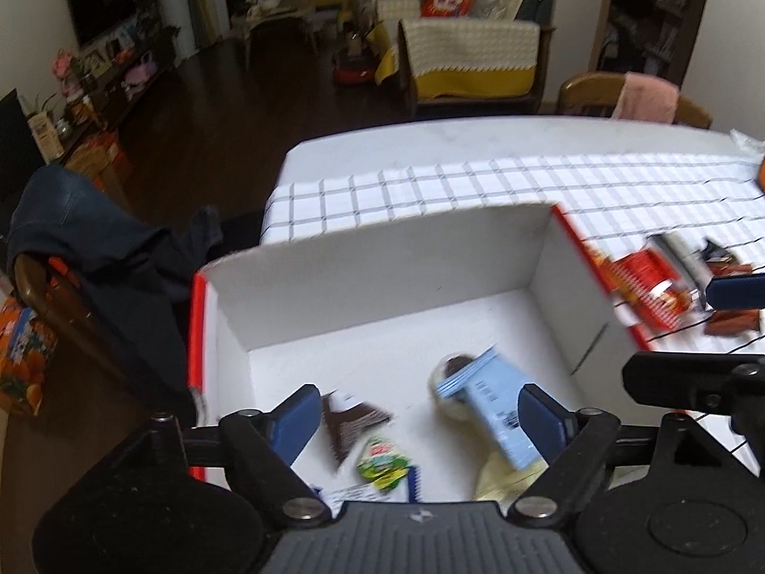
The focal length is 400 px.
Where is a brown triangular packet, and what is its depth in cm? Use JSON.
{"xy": [353, 420], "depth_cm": 25.3}
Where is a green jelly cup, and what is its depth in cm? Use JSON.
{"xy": [382, 460], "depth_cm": 25.0}
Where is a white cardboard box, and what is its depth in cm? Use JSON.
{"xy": [382, 282], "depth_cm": 31.0}
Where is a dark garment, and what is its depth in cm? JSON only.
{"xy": [85, 240], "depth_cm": 48.3}
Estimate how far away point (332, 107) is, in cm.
205.4
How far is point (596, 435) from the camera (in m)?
0.084
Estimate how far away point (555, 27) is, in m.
1.659
